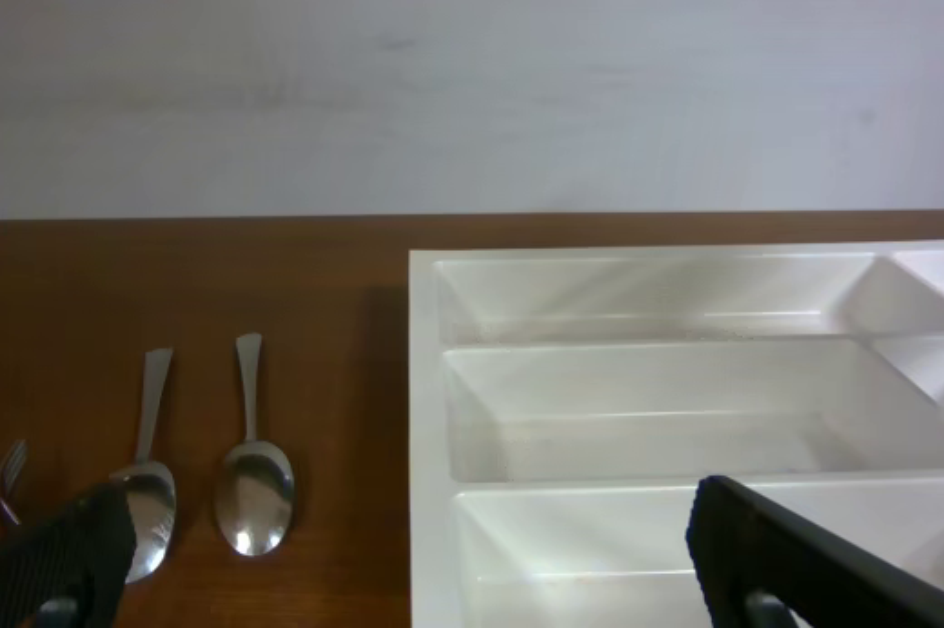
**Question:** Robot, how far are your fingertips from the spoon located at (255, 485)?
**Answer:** ~8.9 inches.

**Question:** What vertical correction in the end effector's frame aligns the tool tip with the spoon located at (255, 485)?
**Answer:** 5.6 inches down.

